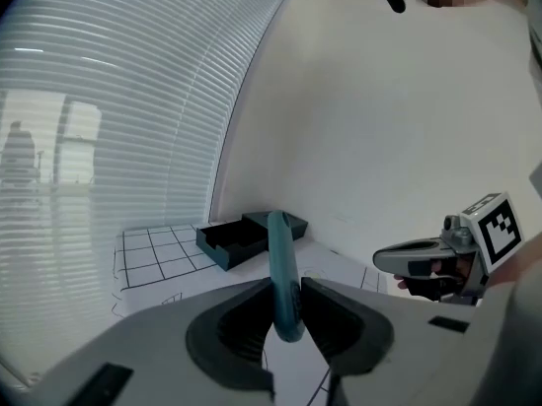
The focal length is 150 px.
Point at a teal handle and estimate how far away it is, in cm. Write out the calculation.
Position in the image: (284, 275)
Edge pixels: (270, 278), (297, 275)
Apparent size = √((297 − 270)² + (278 − 275)²) = 27 px
Actual size ≈ 1.9 cm
Distance from the camera = focal length × actual size / apparent size = 150 × 1.9 / 27 = 10.6 cm
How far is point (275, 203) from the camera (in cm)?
72.1
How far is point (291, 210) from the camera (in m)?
0.675
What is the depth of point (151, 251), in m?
0.270
